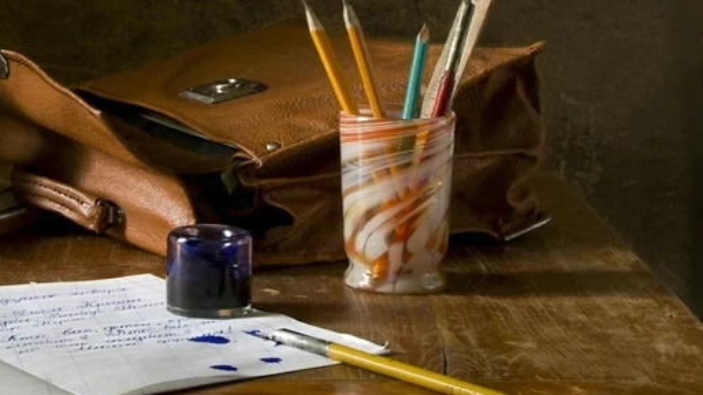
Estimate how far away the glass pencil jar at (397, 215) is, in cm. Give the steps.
Edge pixels: (397, 120), (399, 294)
Actual size across the line of sight ~ 10.3 cm
Apparent size = sqrt((399 - 397)**2 + (294 - 120)**2) = 174 px
Focal length ~ 2990 px
Depth = focal length * actual size / apparent size = 2990 * 10.3 / 174 = 177.0 cm
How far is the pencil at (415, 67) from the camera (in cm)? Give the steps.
Edge pixels: (426, 25), (409, 120)
Actual size across the line of sight ~ 5.7 cm
Apparent size = sqrt((426 - 409)**2 + (120 - 25)**2) = 97 px
Depth = focal length * actual size / apparent size = 2990 * 5.7 / 97 = 175.7 cm
